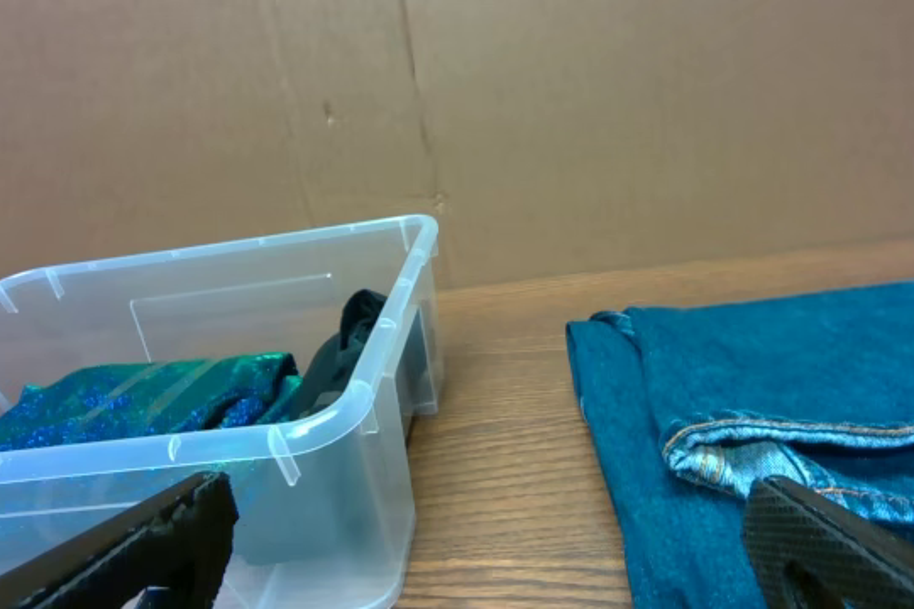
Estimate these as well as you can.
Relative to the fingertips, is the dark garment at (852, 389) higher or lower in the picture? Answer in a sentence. The dark garment at (852, 389) is higher in the picture.
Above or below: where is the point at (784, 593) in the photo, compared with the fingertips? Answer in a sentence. In the photo, the point at (784, 593) is below the fingertips.
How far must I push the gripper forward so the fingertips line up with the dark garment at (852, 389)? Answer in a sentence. Only counting the approach direction, the dark garment at (852, 389) is forward of the fingertip plane by 19.3 centimetres.
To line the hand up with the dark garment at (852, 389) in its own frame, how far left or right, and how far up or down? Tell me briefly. Go 20.8 centimetres to the right and 10.4 centimetres down.
